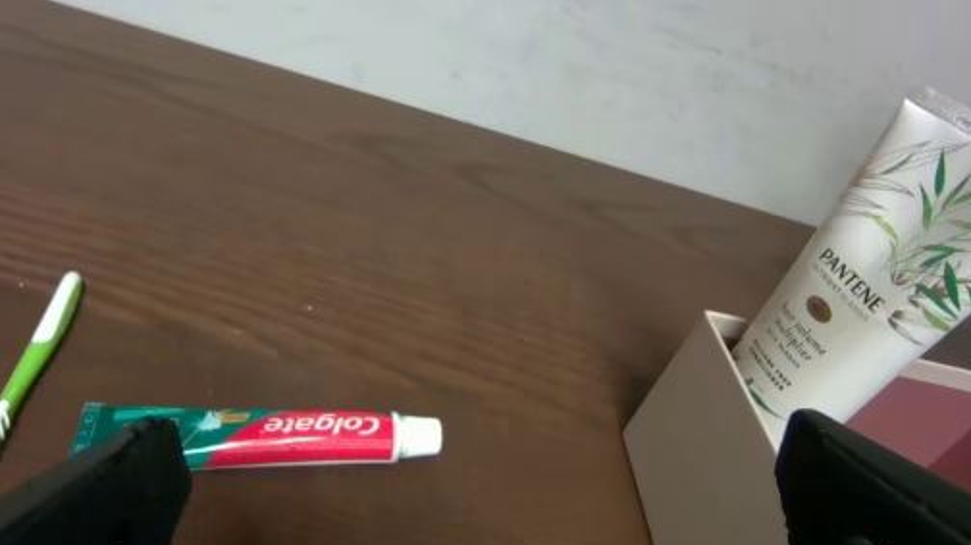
To push the Pantene tube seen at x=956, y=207 off the farther of the photo's left and right edges, which side of it do I poke, right or left?
Answer:
Right
To make the centring error on the Pantene tube worse, should the camera be rotated left or right?
Answer:
Left
